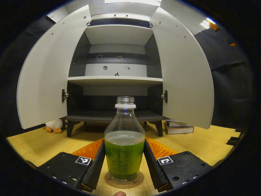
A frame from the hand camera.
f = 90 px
1. quick q: the spot at 130,65 under 200 centimeters from the cam? Format: JSON
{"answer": true}
2. Measure the straight-line distance from the cabinet at 115,79 to the spot at 87,56. Give it in centimeters. Format: JSON
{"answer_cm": 43.0}
3. how much further back is the spot at 87,56 compared to the spot at 163,130
Give it in centimeters. Format: JSON
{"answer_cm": 8.4}
4. Is the cabinet at 115,79 less than 20 centimeters away from where the picture was taken? Format: JSON
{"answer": false}
